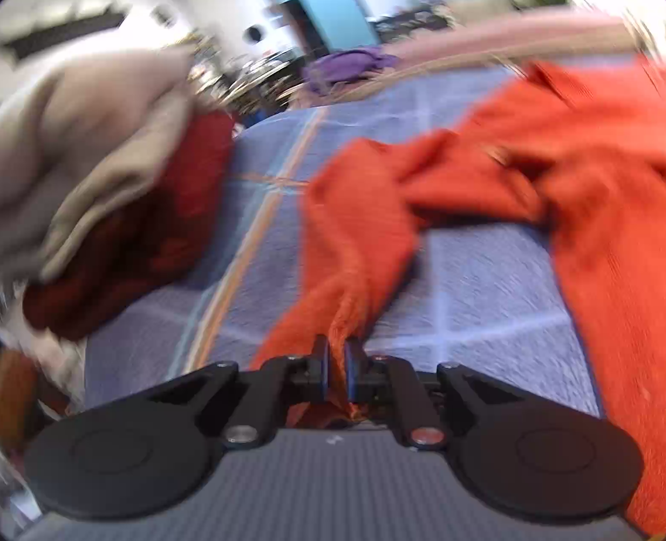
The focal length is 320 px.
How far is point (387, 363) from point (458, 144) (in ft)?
0.702

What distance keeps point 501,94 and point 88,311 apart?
0.483 meters

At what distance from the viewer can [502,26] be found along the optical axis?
679mm

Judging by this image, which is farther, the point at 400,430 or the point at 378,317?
the point at 378,317

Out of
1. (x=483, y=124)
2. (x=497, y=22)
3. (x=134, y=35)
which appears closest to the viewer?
(x=483, y=124)

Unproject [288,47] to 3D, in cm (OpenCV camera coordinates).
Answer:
(-65.2, -328.6, 380.3)

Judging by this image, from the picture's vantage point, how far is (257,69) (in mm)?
2683

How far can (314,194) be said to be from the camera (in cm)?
24.2

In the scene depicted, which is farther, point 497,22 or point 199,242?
point 497,22

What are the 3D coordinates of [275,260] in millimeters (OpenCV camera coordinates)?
(-46, -8, 253)

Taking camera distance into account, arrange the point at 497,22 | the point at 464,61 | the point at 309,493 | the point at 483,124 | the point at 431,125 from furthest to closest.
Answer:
the point at 497,22, the point at 464,61, the point at 431,125, the point at 483,124, the point at 309,493

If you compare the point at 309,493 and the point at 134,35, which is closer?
the point at 309,493

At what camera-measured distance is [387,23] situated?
340.9 centimetres

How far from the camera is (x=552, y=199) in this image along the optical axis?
0.499ft

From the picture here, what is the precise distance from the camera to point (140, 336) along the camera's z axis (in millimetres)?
212

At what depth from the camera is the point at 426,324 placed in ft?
0.579

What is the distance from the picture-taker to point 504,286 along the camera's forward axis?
16.8 centimetres

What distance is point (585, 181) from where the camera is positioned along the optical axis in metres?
0.141

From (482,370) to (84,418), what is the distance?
0.533 ft

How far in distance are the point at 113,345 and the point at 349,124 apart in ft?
1.272

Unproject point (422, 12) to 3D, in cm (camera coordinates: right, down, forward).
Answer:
(121.6, -349.1, 312.0)

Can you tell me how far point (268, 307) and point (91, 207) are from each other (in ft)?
0.494

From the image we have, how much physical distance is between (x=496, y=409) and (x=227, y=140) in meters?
0.321
